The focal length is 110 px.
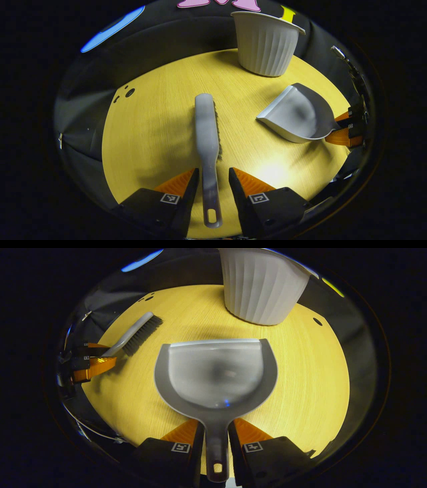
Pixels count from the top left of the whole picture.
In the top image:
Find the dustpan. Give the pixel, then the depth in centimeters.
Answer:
[297, 113], 18.8 centimeters

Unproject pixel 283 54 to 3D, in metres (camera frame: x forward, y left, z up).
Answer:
(0.161, -0.169, 0.186)

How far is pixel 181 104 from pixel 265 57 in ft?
0.801

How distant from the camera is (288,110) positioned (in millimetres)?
195

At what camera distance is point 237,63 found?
11.45 inches

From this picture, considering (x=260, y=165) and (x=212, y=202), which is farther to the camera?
(x=260, y=165)

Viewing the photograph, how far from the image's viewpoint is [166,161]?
6.49 inches

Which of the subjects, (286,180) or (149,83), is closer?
(286,180)

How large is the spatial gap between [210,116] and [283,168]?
0.164 meters

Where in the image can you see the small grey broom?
(207, 133)

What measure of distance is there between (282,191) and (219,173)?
0.106 meters

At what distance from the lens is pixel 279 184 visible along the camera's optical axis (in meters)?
0.128

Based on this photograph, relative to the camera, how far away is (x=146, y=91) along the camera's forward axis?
10.30 inches

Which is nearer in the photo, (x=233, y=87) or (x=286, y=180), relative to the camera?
(x=286, y=180)

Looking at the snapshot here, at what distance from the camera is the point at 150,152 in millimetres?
173

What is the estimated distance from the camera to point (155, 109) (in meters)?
0.223

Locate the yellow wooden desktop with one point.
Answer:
(150, 139)

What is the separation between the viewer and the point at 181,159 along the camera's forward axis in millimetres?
166

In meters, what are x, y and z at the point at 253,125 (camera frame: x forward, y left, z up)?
(0.188, -0.075, -0.007)

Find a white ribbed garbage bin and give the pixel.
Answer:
(267,43)

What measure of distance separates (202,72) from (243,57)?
12.9cm
